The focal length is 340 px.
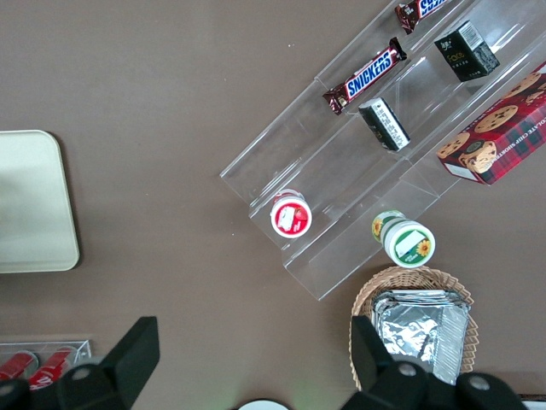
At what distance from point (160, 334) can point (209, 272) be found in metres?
0.182

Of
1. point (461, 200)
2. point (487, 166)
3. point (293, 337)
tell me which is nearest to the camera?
point (487, 166)

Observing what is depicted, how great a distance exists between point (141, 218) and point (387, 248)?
42.6 centimetres

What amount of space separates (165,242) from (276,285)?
0.716 ft

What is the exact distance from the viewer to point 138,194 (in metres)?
0.592

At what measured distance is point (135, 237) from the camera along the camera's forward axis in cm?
61.0

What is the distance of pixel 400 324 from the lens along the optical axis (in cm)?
57.4

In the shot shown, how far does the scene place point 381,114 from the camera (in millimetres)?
406

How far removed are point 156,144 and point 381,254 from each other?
0.446 metres

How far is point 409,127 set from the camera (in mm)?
567

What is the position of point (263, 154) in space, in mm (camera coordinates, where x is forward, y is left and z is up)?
(578, 26, 82)

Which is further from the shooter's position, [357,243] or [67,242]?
[67,242]

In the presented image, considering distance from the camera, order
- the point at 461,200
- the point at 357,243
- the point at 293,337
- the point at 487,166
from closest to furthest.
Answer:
the point at 487,166 → the point at 357,243 → the point at 461,200 → the point at 293,337

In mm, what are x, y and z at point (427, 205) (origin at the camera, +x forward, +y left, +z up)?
(498, -219, -4)

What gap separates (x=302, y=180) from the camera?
1.944ft

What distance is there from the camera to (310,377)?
67.8 centimetres

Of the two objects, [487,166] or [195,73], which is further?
[195,73]

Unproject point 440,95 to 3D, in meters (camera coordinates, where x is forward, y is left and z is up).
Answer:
(0.561, -0.268, 0.177)

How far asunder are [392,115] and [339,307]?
0.388 metres

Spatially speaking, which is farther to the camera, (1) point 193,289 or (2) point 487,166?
(1) point 193,289

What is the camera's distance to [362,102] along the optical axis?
1.727 feet

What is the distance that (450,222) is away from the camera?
0.607m

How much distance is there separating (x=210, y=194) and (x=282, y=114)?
186mm
